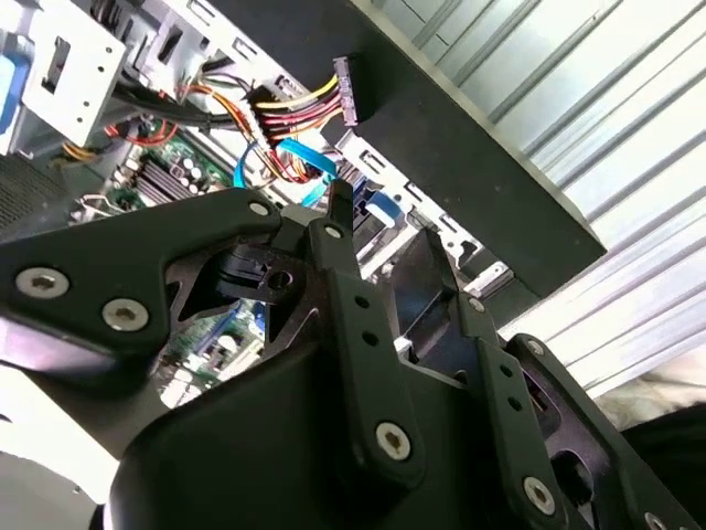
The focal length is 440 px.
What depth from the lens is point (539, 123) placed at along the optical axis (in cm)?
33.2

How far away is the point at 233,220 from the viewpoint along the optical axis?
0.10 metres

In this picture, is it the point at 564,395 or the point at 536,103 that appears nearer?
the point at 564,395

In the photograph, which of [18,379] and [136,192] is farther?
[136,192]

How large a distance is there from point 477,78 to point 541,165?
0.09m

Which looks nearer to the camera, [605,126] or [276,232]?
[276,232]

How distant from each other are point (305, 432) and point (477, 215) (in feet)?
0.49

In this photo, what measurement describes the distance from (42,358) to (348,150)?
153mm

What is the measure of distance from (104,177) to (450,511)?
1.448 feet

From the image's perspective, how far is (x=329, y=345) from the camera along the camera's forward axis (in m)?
0.08

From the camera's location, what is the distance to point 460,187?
0.19m

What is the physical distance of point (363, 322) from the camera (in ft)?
0.28

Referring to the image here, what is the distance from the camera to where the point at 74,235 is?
0.07 m

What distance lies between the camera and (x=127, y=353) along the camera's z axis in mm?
62

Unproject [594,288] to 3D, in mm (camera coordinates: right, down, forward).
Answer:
(220, 24, 394)

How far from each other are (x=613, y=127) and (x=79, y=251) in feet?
1.20

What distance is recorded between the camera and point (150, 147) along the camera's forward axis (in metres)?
0.38

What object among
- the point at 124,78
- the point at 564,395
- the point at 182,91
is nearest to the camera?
the point at 564,395

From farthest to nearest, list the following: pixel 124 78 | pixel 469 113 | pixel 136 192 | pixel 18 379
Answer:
pixel 136 192 > pixel 124 78 > pixel 469 113 > pixel 18 379

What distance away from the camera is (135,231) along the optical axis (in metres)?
0.08

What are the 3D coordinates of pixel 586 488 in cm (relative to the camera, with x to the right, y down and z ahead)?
(5.0, 4.8, 9.3)

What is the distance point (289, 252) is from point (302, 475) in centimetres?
5.9

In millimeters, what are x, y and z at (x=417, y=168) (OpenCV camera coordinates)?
(28, -40, 186)
